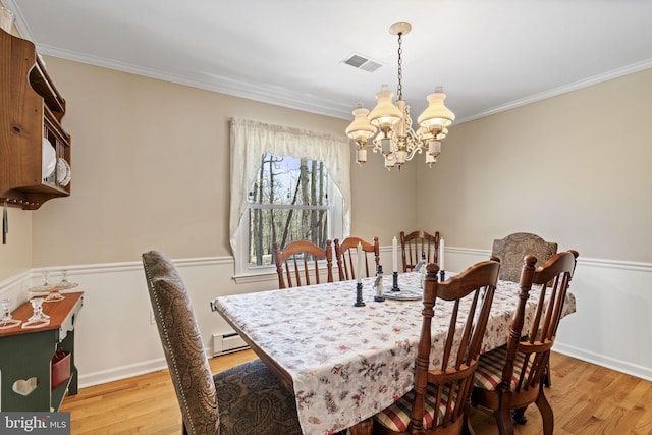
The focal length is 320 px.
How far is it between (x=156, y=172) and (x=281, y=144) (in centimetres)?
113

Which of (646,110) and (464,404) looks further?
(646,110)

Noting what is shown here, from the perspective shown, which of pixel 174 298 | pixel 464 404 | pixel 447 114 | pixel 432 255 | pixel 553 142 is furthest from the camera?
pixel 432 255

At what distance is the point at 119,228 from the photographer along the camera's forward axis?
2445mm

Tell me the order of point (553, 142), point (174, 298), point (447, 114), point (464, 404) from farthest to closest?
point (553, 142), point (447, 114), point (464, 404), point (174, 298)

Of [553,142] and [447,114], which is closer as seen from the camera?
[447,114]

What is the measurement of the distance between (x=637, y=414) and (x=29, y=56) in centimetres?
380

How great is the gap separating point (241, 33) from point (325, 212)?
6.27 feet

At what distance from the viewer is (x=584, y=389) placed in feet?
7.43

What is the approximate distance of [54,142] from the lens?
1.96m

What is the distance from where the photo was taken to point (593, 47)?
2.24 meters

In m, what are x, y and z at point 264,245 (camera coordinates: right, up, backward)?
(-0.61, -0.27, -3.14)

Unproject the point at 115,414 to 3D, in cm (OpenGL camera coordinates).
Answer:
(-131, -122, -198)

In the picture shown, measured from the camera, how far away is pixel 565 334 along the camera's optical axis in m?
2.88

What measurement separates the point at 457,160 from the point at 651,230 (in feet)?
5.94

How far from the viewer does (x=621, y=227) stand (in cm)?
257

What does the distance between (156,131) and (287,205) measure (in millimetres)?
1322

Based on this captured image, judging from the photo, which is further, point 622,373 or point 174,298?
point 622,373

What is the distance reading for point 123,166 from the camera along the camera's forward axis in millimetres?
2461

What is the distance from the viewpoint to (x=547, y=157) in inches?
118

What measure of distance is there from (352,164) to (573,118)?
2080 millimetres

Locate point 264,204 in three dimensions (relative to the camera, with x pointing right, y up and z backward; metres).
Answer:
(-0.60, 0.13, -3.12)

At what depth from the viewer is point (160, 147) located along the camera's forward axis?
2594 mm
